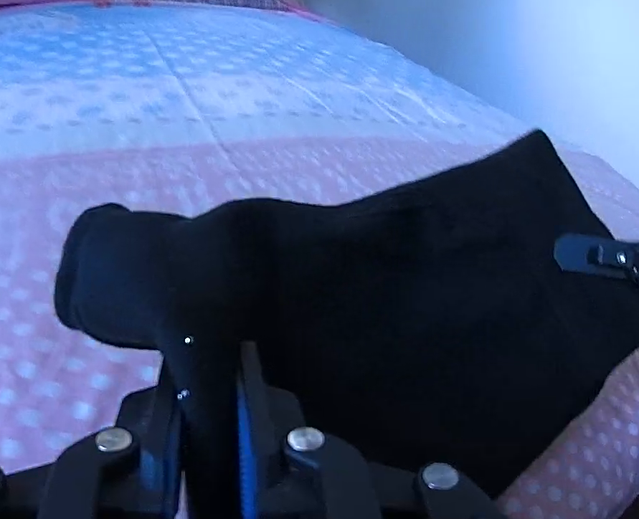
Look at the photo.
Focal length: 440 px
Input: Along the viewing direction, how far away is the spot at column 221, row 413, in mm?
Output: about 97 mm
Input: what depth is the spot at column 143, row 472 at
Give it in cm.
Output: about 6.8 cm
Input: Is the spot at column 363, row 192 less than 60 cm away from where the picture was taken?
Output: yes
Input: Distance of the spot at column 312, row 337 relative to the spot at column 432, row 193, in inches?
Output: about 4.3 in
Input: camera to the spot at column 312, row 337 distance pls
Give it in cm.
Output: about 15.2 cm
